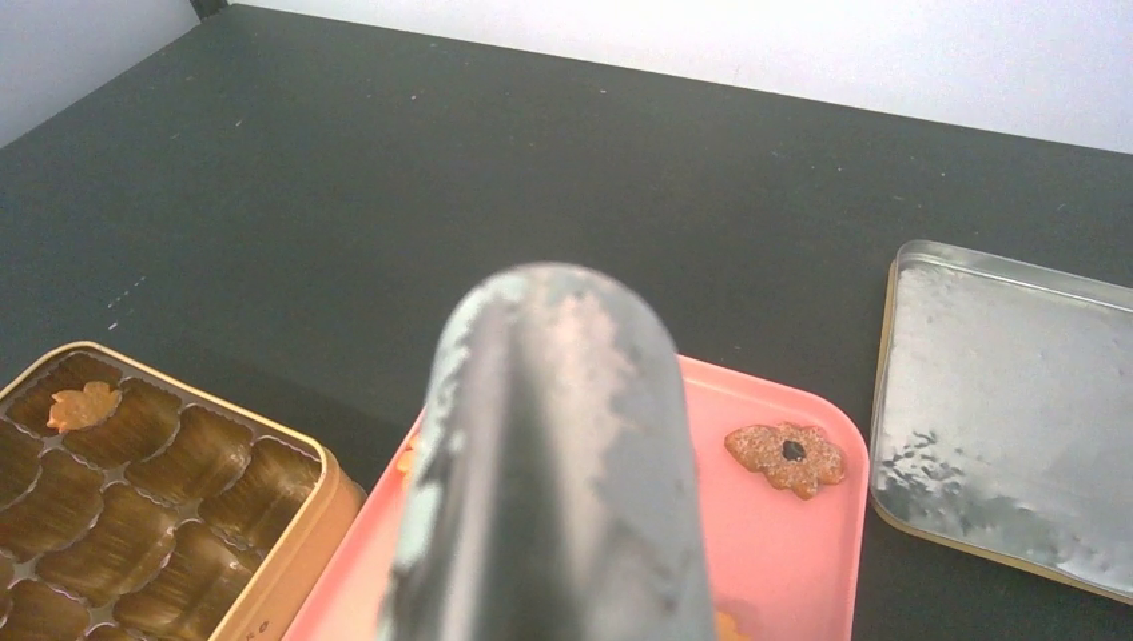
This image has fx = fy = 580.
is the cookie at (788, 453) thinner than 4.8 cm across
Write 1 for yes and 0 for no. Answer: 1
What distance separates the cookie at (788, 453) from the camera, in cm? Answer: 28.3 cm
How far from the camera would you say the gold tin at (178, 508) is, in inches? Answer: 9.6 in
